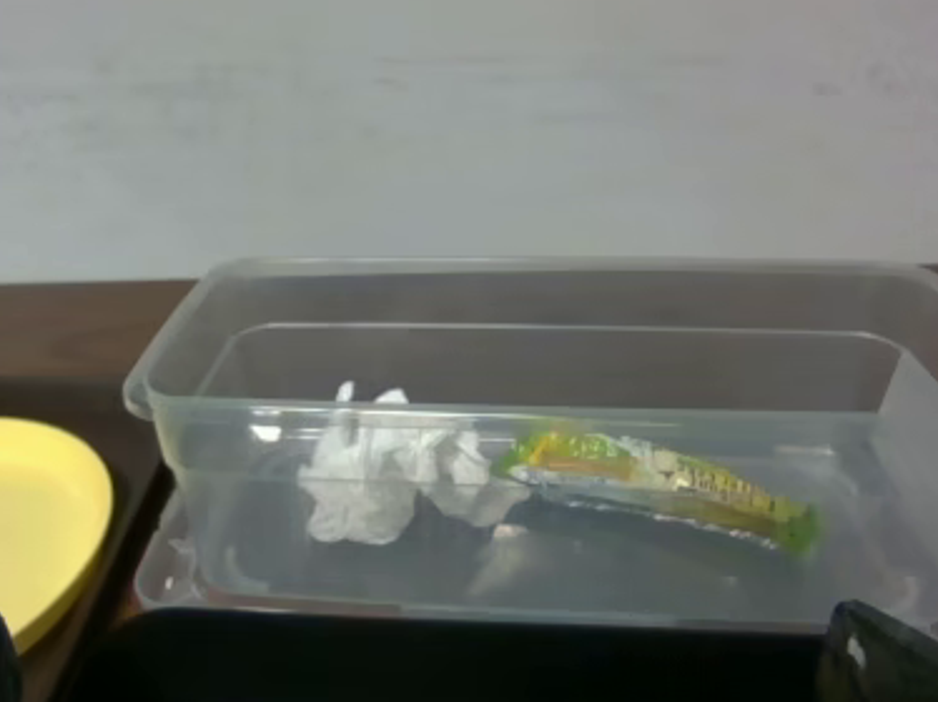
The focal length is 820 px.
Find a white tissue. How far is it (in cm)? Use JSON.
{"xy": [372, 465], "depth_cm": 28.6}
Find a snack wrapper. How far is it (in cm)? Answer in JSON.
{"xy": [585, 470], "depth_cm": 28.2}
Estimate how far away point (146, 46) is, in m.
0.539
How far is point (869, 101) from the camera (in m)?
0.544
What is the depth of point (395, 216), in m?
0.593
